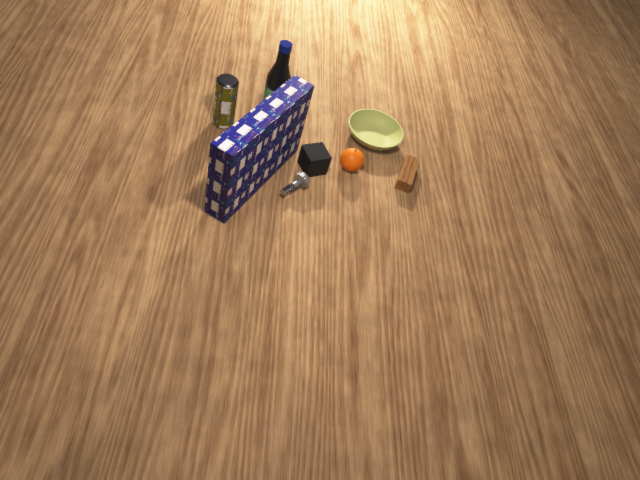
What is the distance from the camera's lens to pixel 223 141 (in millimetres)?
987

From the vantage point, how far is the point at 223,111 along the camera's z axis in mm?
1260

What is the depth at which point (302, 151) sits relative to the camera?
4.126 feet

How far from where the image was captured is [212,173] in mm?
1032

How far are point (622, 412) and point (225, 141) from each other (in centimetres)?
98.0

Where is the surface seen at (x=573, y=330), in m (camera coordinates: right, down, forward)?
(0.577, 0.206, 1.172)

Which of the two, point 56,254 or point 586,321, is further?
point 586,321

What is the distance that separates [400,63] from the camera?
1.695 meters

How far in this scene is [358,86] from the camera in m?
1.560

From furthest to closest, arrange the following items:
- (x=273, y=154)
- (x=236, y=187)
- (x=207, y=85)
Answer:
(x=207, y=85), (x=273, y=154), (x=236, y=187)

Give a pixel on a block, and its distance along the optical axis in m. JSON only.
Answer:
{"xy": [314, 159], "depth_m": 1.233}

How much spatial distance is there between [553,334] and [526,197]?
430 millimetres

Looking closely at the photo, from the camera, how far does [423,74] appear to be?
1687 mm

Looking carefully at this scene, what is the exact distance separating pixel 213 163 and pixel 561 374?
846 millimetres

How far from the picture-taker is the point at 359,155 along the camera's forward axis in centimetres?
128.6

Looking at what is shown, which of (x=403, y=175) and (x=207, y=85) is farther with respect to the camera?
(x=207, y=85)

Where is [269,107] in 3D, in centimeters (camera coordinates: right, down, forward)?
(-10.6, -27.8, 108.0)

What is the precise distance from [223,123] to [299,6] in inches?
28.37

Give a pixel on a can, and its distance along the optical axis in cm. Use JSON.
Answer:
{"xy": [225, 100], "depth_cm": 123.4}
